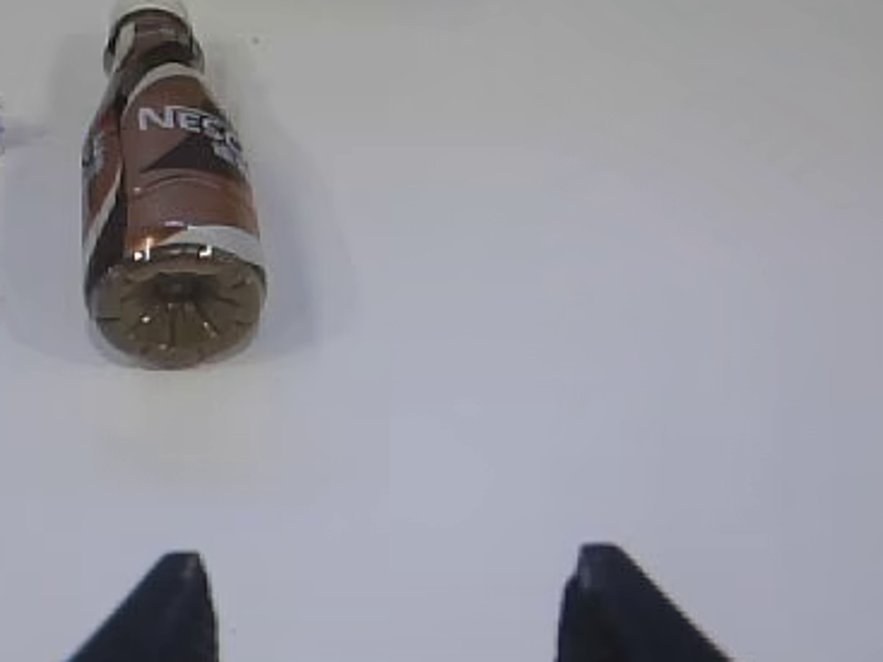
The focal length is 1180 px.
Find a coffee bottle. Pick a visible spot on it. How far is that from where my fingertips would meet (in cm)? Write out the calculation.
Where the fingertips would meet: at (383, 582), depth: about 12.1 cm
Coffee bottle: at (174, 237), depth: about 36.2 cm
Ahead = object depth - fingertip depth = 36.2 - 12.1 = 24.1 cm
Right of the fingertips: about -6.6 cm
Down from the fingertips: about -5.5 cm
Distance = sqrt(ahead^2 + right^2 + down^2) = sqrt(24.1^2 + (-6.6)^2 + (-5.5)^2) = 25.6 cm
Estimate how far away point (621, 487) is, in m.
0.384
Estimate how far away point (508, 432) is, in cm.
39.5
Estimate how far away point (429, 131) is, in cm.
48.6
